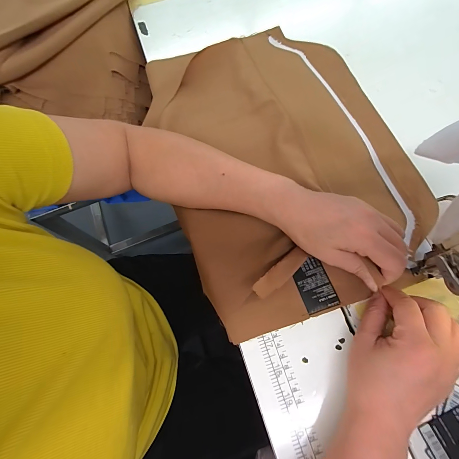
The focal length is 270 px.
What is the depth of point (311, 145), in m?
0.320
